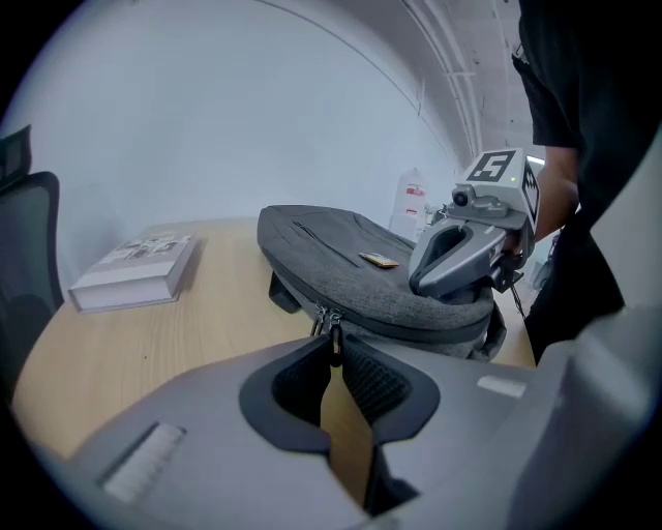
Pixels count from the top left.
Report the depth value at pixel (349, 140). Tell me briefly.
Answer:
35.6 inches, roughly.
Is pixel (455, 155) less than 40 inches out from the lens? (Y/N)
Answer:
N
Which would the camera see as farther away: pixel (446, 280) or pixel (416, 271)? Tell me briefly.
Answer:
pixel (416, 271)
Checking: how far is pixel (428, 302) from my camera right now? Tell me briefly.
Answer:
Estimated at 4.2 inches.
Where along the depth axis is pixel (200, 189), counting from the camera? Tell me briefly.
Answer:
20.7 inches.
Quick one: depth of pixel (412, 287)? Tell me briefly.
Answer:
Close to 5.3 inches.
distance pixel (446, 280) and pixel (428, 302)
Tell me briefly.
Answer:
About 1.1 inches, straight-line.
